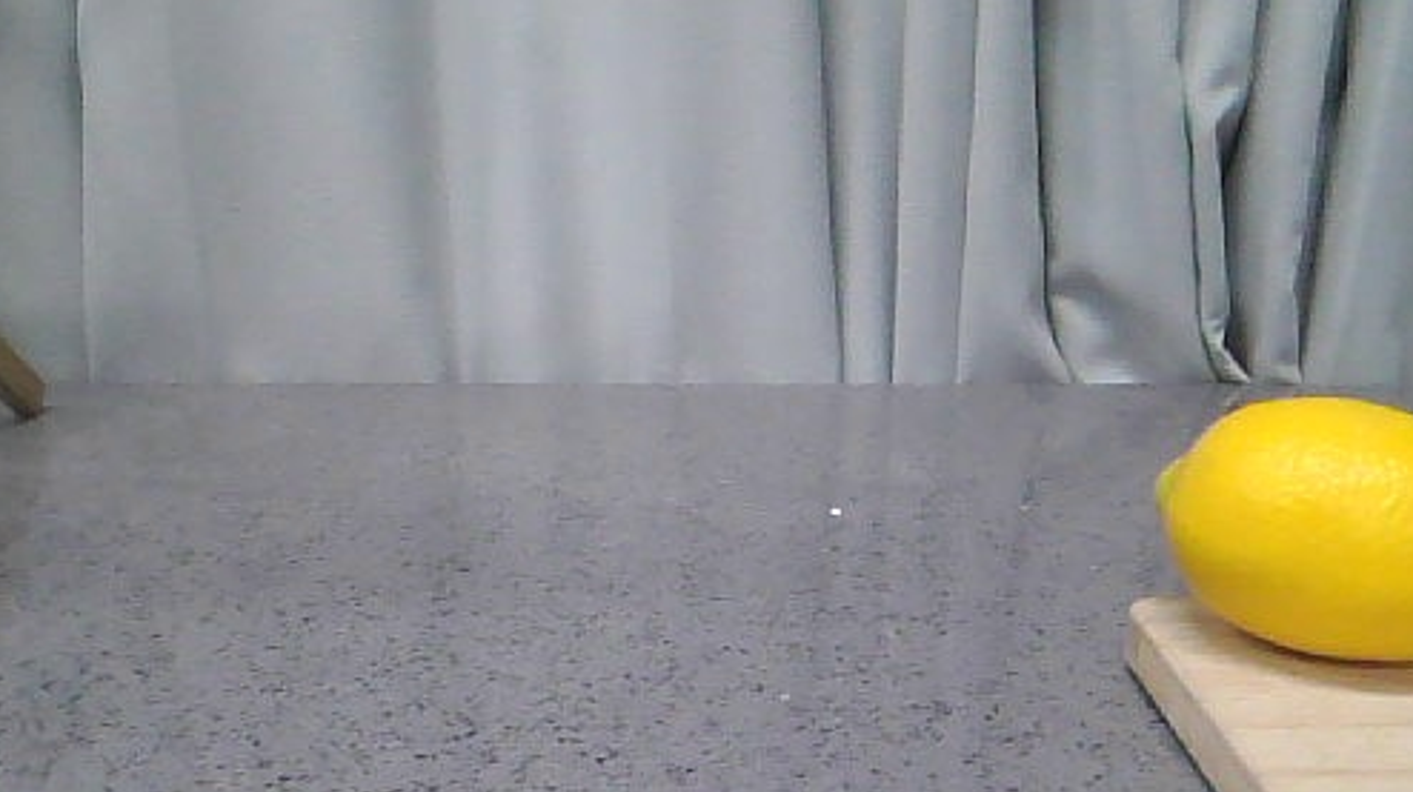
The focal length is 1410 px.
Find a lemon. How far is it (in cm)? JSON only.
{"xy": [1357, 527], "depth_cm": 32.8}
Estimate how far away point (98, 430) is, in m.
0.620
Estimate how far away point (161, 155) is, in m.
0.664
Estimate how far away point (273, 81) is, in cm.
65.5
